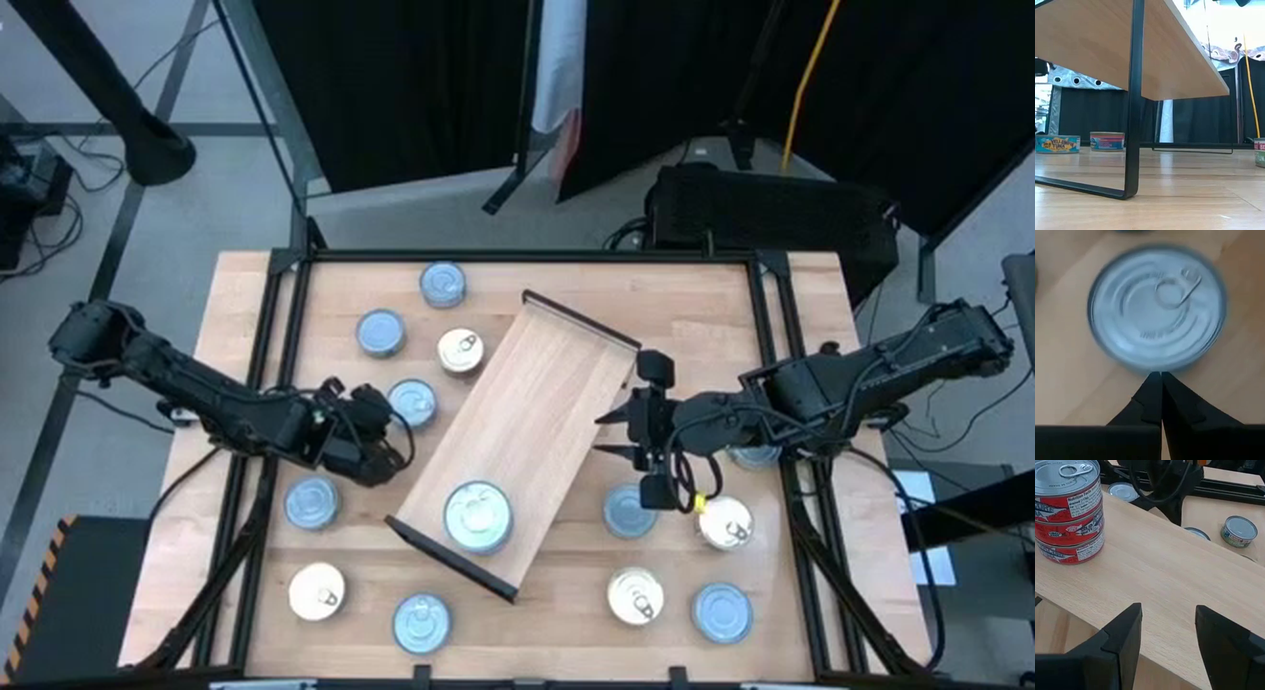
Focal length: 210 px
If I'm looking through this camera, how far away is the silver pull-tab tin at (1157, 306)? 125 millimetres.
Now determine: point (1045, 291) or point (1127, 448), which is farther from the camera? Point (1045, 291).
From this vantage point, how far off is point (1061, 386)? 152 millimetres.
Point (1203, 312) is how far from the camera? 124 millimetres.
Depth of point (1072, 273) minus depth of point (1204, 271)? 53 millimetres.
Report the depth value at point (1039, 283). 180 millimetres.
